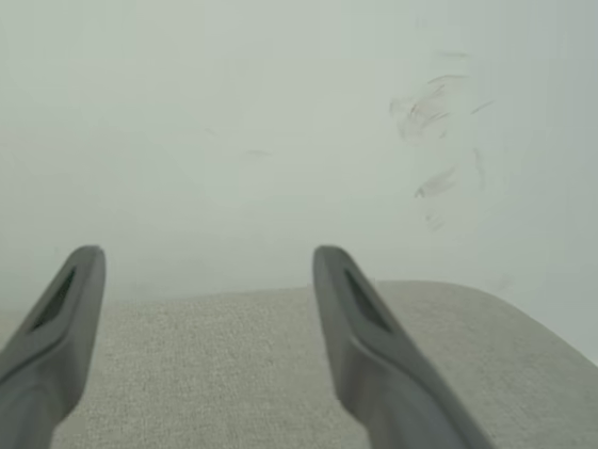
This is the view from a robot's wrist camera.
Query: From where this photo was taken, how far away is point 60,215?
[1] 42.6 inches
[2] 86.9 inches
[3] 20.9 inches
Result: [3] 20.9 inches
Query: Is it point 25,12 or point 424,34 that's farther from the camera?
[1] point 25,12
[2] point 424,34
Result: [2] point 424,34
Query: whether point 98,35 is farther from the viewer than point 414,198
[1] Yes
[2] No
Result: [2] No
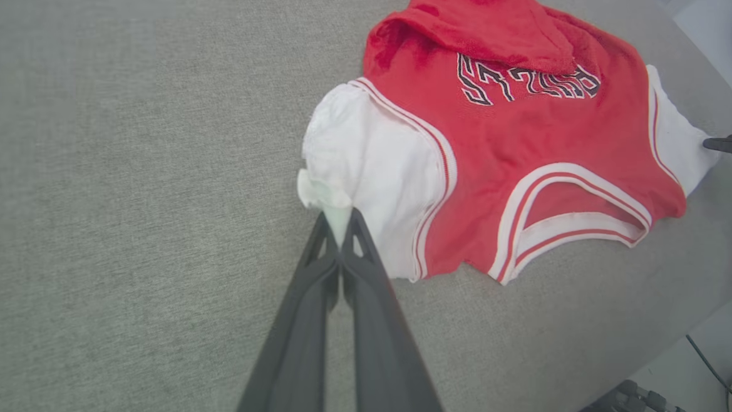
Query: From where this photo was taken, how far away is point 393,367?
[1] 5.1 inches
[2] 3.4 inches
[3] 2.3 inches
Result: [3] 2.3 inches
Query: Is it point 499,385 or point 494,171 that's farther from the camera?
[1] point 494,171
[2] point 499,385
Result: [1] point 494,171
Query: whether point 649,284 is farther from the viewer than point 219,271
[1] Yes
[2] No
Result: [1] Yes
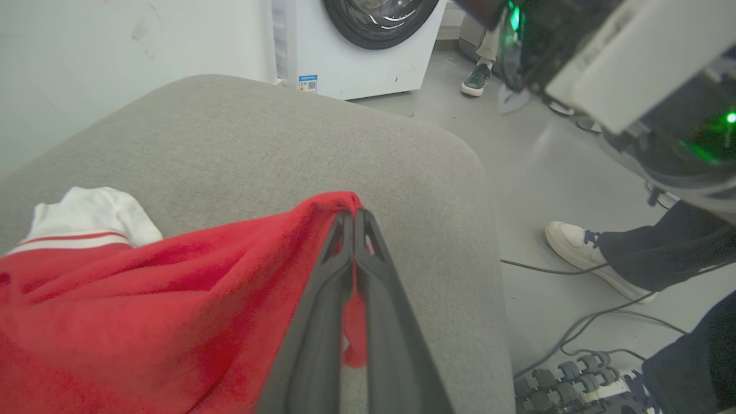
Query: From where this photo was taken, how far away is point 357,119?
[1] 16.7 inches
[2] 32.9 inches
Result: [1] 16.7 inches
Query: Is it point 229,187 or point 161,234 that's farther from the camera?
[1] point 161,234
[2] point 229,187
Result: [2] point 229,187
Query: whether point 87,176 is farther from the viewer than point 516,171
[1] No
[2] Yes
Result: [1] No
